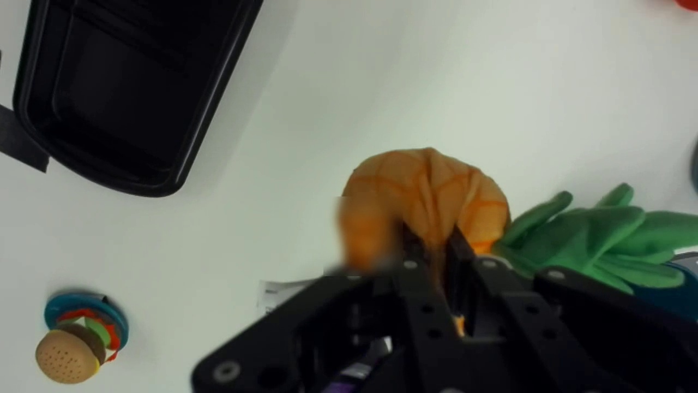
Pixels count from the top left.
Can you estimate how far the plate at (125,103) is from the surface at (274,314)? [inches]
13.4 in.
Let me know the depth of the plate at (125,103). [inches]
14.3 in.
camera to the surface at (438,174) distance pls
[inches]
6.6 in.
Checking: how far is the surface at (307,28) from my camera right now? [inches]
13.1 in.
